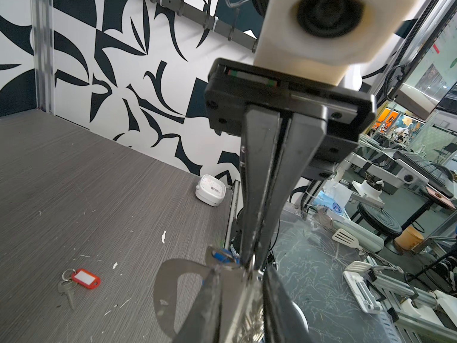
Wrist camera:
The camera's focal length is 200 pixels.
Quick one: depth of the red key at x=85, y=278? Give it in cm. I'd say 38 cm.
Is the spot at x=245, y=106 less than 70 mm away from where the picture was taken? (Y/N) N
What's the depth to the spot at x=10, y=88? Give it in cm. It's about 64 cm away.
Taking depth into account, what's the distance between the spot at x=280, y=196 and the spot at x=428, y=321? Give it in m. Best guess: 0.81 m.
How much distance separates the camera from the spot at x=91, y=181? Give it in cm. 55 cm or so.
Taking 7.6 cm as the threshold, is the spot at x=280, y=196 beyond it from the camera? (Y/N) Y
